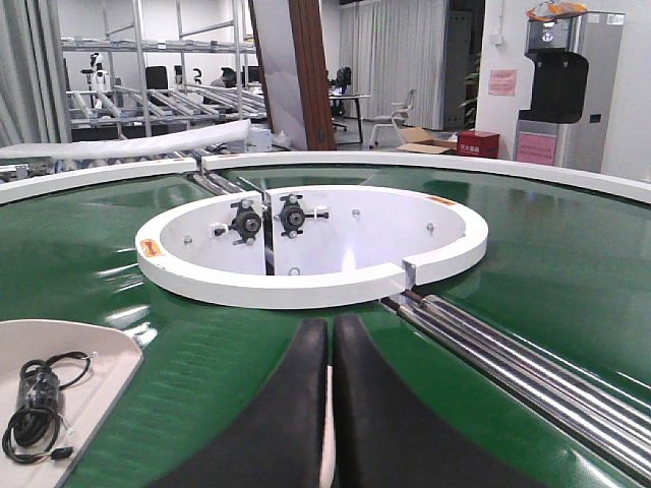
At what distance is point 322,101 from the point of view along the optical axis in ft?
6.980

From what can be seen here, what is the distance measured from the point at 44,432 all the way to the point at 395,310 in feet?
1.413

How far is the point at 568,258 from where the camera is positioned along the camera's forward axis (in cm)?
86.5

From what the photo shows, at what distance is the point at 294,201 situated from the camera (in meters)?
1.185

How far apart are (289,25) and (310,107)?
0.327 metres

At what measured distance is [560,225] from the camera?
1048 mm

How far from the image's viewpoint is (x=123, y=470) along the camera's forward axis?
417 millimetres

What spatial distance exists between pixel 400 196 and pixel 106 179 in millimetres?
845

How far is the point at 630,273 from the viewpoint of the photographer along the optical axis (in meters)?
0.799

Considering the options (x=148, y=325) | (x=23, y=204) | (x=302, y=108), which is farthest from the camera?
(x=302, y=108)

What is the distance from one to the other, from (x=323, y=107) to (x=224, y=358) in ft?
5.596

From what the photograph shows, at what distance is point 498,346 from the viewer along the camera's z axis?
59.2cm

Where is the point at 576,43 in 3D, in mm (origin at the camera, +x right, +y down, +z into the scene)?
(1519, -1113, 3055)

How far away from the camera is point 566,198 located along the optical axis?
1.250 m

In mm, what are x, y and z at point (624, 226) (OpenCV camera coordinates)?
(611, -2, 1032)

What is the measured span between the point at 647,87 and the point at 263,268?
3.098 metres

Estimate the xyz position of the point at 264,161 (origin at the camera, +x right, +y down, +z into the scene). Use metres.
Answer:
(-0.202, -0.223, 1.697)

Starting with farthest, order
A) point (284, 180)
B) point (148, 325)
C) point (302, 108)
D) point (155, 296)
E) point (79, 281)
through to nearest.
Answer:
1. point (302, 108)
2. point (284, 180)
3. point (79, 281)
4. point (155, 296)
5. point (148, 325)

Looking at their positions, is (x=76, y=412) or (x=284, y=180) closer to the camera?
(x=76, y=412)

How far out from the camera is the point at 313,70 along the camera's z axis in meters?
2.070

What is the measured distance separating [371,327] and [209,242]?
0.532 metres

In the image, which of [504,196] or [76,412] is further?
[504,196]

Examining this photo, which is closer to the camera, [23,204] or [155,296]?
[155,296]
